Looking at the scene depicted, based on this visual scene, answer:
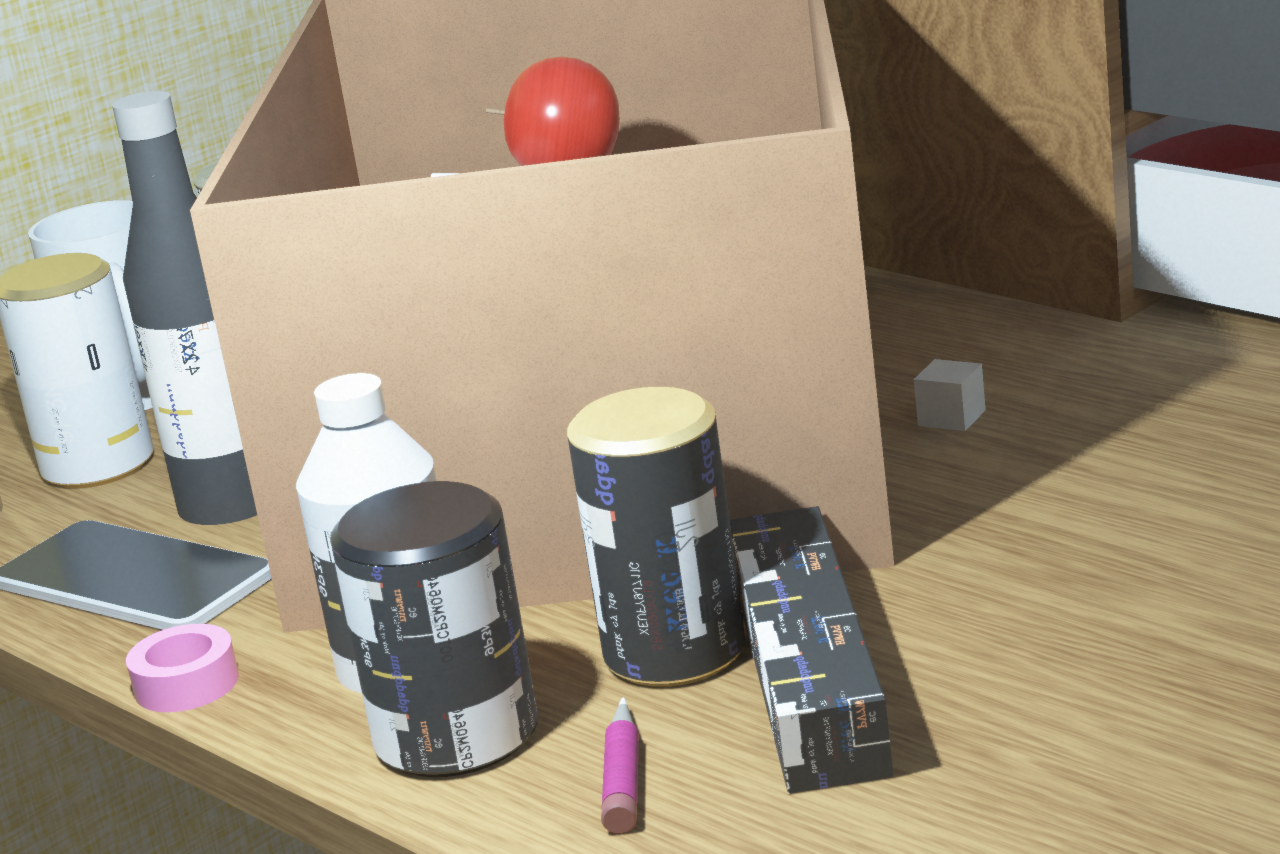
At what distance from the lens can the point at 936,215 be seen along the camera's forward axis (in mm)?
1464

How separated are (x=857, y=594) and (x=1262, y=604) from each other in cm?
18.6

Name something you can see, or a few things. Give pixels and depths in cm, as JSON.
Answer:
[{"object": "box", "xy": [810, 653], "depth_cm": 100.9}, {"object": "bottle", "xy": [178, 321], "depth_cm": 125.1}]

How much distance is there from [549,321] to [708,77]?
402 millimetres

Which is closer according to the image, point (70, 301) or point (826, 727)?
point (826, 727)

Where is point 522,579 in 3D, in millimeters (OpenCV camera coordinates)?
(-57, 74, 1159)

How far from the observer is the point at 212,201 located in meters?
1.11

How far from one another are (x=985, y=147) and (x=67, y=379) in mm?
547

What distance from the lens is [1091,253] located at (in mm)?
1384

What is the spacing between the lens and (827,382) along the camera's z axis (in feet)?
3.65

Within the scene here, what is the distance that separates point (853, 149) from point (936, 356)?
181mm

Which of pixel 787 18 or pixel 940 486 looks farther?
pixel 787 18

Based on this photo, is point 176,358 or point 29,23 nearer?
point 176,358

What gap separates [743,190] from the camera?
3.531 ft

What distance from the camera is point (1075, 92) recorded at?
4.425 ft

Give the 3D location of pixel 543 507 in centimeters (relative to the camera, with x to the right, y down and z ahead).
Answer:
(-4.6, 3.8, 114.3)

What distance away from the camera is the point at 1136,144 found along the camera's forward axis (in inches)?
61.63

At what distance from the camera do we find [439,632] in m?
1.00
